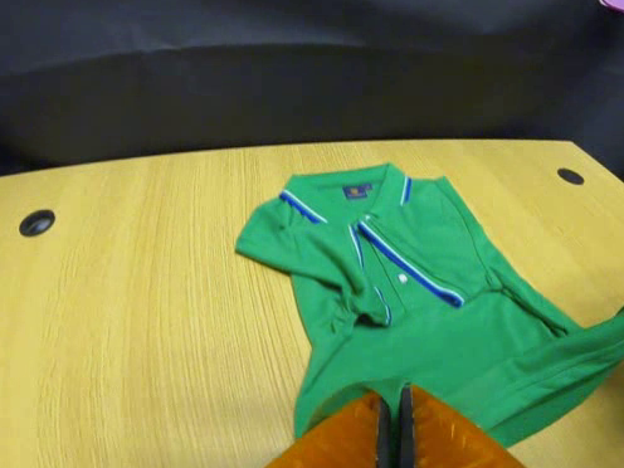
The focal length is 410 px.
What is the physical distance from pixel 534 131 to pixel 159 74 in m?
0.663

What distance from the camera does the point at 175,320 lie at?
0.344m

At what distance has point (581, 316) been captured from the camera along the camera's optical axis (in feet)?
1.142

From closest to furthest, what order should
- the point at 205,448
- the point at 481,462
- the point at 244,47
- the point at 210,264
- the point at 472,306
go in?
the point at 481,462 < the point at 205,448 < the point at 472,306 < the point at 210,264 < the point at 244,47

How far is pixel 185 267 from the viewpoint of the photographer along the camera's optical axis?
0.396 metres

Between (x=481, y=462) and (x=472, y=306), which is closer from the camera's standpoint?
(x=481, y=462)

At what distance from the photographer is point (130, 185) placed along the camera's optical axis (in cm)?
50.3

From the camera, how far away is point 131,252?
410 millimetres

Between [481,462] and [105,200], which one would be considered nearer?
[481,462]

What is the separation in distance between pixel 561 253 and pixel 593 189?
23.9cm

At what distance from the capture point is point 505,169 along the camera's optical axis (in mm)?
581

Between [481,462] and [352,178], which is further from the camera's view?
[352,178]

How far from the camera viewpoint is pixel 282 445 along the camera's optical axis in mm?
257

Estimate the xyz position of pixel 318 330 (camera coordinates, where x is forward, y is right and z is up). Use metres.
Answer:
(0.334, 0.004, -0.093)

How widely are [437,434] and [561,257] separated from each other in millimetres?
414

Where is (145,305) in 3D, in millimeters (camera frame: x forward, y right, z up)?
(356, -162, -75)

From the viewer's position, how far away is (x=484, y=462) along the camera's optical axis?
0.281 ft

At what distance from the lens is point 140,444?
0.812 feet

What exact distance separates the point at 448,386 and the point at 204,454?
202 mm

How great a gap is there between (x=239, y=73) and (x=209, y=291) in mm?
323

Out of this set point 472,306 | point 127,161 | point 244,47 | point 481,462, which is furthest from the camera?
point 127,161

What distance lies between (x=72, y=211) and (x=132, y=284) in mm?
181

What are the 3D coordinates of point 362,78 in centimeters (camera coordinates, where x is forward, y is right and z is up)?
(53.6, 6.4, 25.3)
